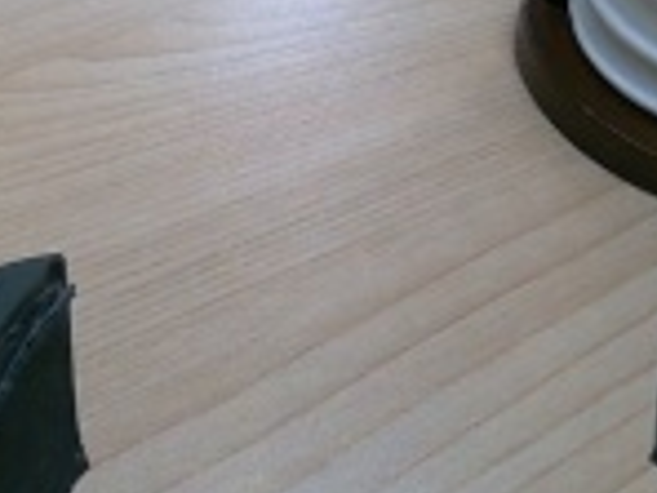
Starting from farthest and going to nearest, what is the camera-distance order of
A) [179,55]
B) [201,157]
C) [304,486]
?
1. [179,55]
2. [201,157]
3. [304,486]

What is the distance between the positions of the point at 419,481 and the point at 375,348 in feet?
0.096

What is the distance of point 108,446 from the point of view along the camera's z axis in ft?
0.565

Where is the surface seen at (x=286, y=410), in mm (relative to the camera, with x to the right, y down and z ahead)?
(-8, 31, 180)

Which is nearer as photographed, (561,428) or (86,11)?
(561,428)

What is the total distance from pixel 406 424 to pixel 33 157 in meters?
0.104

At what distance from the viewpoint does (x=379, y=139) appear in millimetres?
228

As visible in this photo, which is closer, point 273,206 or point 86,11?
point 273,206

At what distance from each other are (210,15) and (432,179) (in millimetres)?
78

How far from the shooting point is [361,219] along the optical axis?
21.2cm

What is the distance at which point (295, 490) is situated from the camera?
6.68 inches

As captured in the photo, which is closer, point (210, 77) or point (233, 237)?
point (233, 237)

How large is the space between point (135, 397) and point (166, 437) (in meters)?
0.010

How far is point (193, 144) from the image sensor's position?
222 mm

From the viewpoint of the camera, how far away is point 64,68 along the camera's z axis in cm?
23.5

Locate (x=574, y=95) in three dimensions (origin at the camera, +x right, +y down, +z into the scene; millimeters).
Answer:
(57, -35, 229)

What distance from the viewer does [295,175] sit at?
8.62 inches

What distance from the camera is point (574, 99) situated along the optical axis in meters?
0.228

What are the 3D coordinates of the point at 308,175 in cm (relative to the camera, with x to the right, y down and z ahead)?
(-0.5, -1.6, 21.9)

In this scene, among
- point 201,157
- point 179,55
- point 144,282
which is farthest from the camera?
point 179,55

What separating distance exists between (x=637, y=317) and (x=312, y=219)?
2.77 inches

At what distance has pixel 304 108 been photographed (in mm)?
233

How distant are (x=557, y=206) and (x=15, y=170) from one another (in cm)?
12.2
